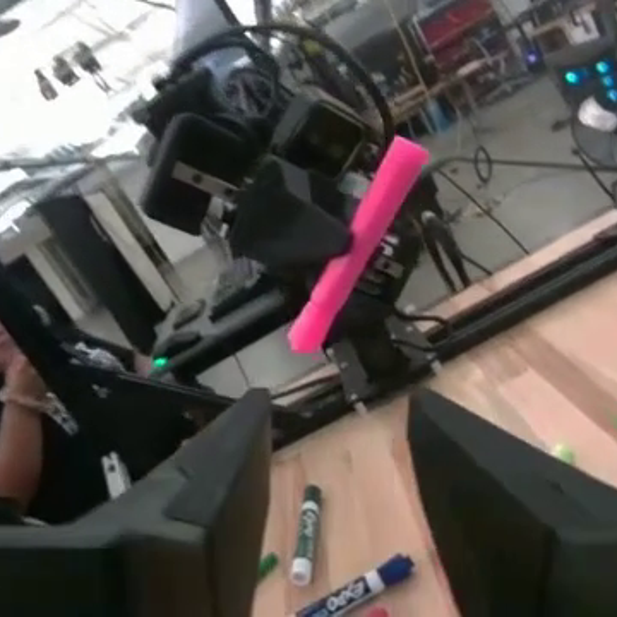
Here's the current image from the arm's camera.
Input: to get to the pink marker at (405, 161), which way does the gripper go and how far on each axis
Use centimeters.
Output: right: 4.6, up: 2.9, forward: 17.8
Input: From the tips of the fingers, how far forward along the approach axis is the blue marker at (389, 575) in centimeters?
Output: 23.9
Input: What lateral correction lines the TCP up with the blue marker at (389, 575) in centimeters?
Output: right: 7.1
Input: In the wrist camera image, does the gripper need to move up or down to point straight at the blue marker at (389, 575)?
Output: down
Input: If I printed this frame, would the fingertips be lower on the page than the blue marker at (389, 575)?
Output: no
